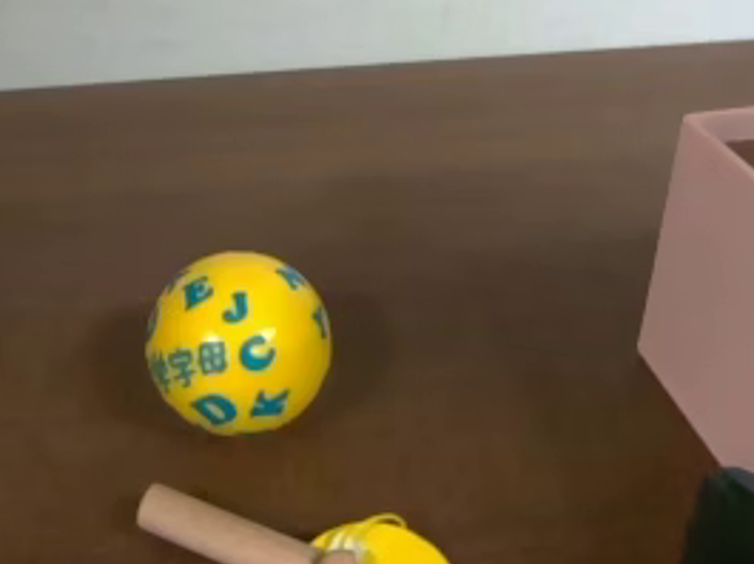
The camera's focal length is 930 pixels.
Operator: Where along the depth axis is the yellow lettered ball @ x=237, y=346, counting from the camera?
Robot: 31.8 cm
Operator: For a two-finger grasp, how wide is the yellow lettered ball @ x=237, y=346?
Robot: 6.4 cm
